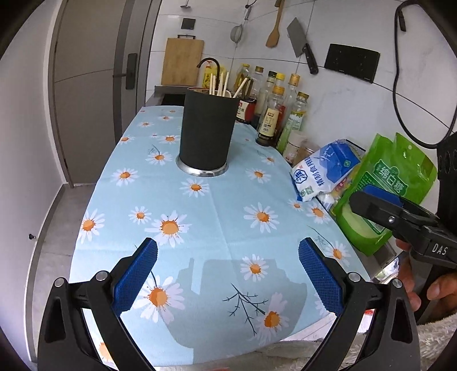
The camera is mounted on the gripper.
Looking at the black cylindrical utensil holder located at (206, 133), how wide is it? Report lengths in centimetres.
Approximately 9.9 cm.
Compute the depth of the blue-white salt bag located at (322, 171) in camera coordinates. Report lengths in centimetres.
Approximately 36.6 cm.
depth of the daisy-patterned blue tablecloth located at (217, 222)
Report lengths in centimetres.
Approximately 27.2 cm.
